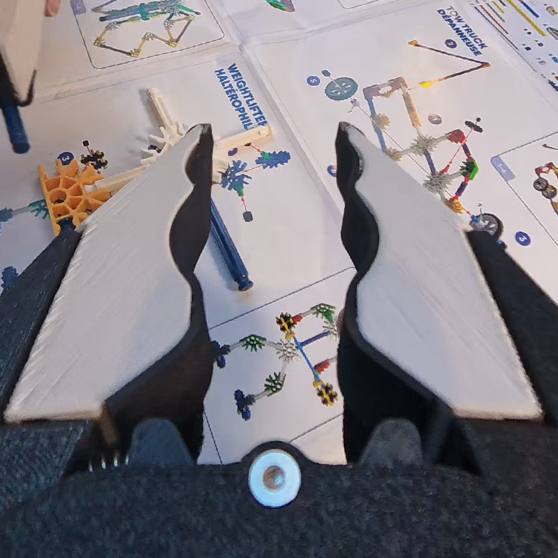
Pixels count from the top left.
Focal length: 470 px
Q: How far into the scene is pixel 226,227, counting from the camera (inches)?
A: 7.4 in
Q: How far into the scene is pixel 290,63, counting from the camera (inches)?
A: 8.9 in
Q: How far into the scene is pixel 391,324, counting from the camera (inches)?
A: 3.0 in
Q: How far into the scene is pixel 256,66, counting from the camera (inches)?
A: 8.8 in
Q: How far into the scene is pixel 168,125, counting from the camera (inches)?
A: 8.0 in
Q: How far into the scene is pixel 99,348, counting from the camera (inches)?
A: 2.9 in
